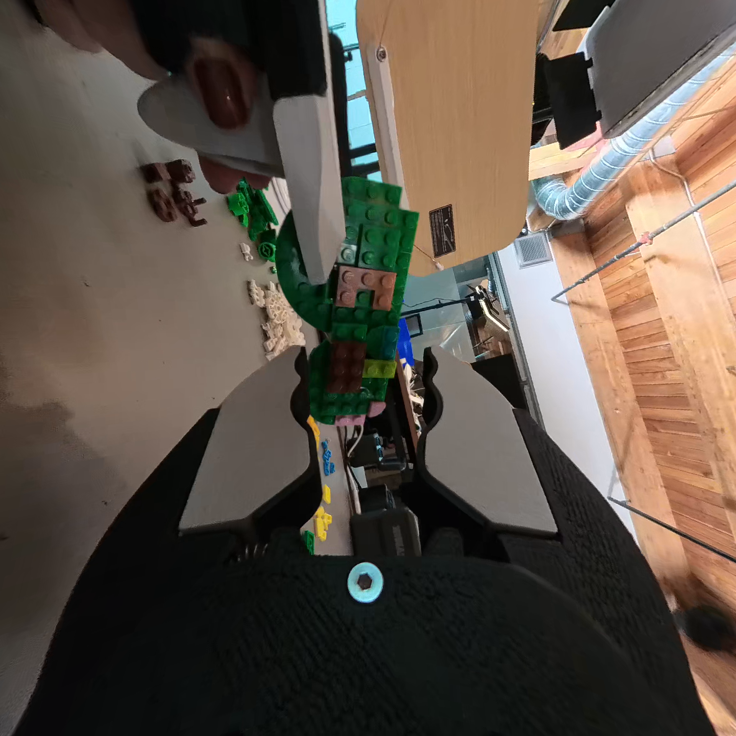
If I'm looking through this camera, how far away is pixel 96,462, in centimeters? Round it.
About 11 centimeters from the camera.
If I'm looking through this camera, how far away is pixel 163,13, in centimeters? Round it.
About 8 centimeters from the camera.
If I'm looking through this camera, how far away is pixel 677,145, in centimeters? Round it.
About 250 centimeters from the camera.
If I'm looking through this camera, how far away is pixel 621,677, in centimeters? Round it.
About 4 centimeters from the camera.
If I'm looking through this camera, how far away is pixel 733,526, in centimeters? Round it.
About 233 centimeters from the camera.
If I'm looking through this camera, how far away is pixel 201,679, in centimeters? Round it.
About 4 centimeters from the camera.
